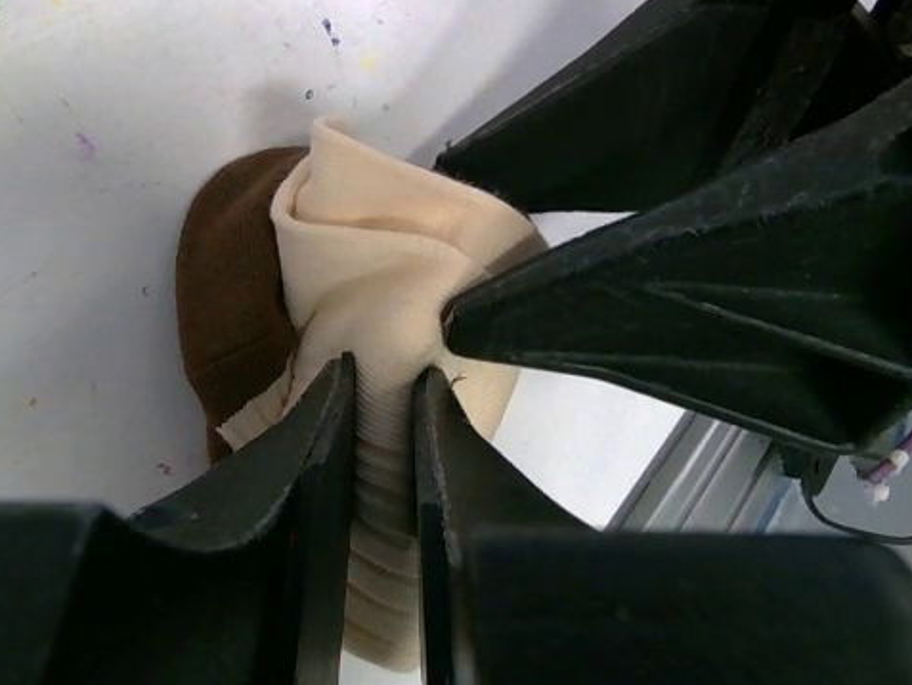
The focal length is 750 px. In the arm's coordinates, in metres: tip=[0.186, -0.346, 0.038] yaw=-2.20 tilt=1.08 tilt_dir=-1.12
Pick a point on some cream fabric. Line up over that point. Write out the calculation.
Cream fabric: pixel (385, 238)
Where the gripper would land: (305, 368)
Offset right in the picture ≈ -0.007 m, ignoring height (the point only appears right of the landing spot because of the viewpoint)
Offset up in the picture ≈ 0.027 m
Picture right, in the arm's axes = (cos(yaw), sin(yaw)) = (cos(-2.20), sin(-2.20)) = (-0.589, -0.808)
Picture up, in the arm's axes = (-sin(yaw), cos(yaw)) = (0.808, -0.589)
Move = offset right * picture right + offset up * picture up = -0.007 * (-0.589, -0.808) + 0.027 * (0.808, -0.589) = (0.026, -0.010) m
Goal = tip + move = (0.186, -0.346) + (0.026, -0.010) = (0.212, -0.356) m
Distance to move = sqrt(0.026^2 + (-0.010)^2) = 0.028 m
Lined up before moving (within 0.02 m)? 0.028 >= 0.02, so no
